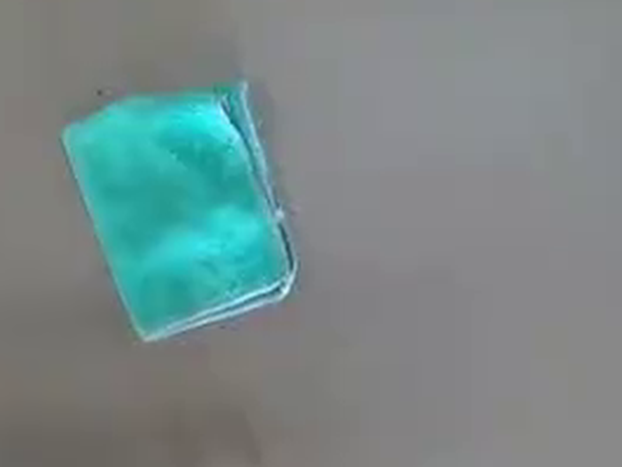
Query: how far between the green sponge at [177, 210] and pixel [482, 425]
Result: 24.5 centimetres
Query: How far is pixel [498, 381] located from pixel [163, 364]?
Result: 22.2 centimetres
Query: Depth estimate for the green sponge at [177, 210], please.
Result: 57.6 centimetres
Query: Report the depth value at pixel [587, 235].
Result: 58.9 centimetres
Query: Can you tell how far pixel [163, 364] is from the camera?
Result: 59.7 centimetres
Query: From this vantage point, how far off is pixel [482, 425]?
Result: 59.7 centimetres
